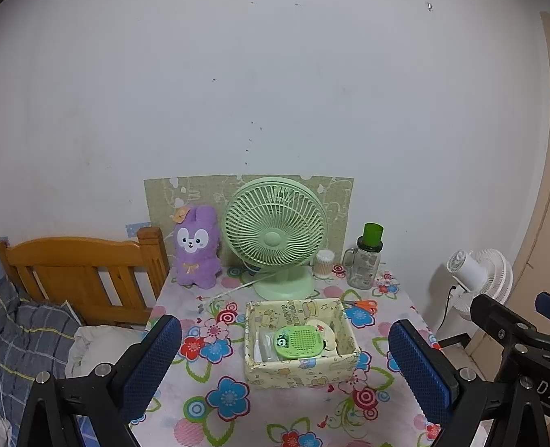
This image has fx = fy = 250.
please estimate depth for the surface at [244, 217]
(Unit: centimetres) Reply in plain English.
Estimated at 48.7cm.
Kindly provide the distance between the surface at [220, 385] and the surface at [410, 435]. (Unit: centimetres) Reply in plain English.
Around 37.6cm.
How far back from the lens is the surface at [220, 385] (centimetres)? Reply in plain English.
Roughly 39.6cm from the viewpoint.
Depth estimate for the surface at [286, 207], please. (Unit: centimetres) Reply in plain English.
Somewhere near 46.5cm.
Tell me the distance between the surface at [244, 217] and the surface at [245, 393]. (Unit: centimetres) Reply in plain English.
Roughly 34.1cm.
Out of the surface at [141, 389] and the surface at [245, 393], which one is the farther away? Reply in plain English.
That would be the surface at [245, 393].
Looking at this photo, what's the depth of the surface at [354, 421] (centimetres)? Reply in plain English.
Maybe 32.0cm.
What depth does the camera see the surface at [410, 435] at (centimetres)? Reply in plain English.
Close to 27.0cm.
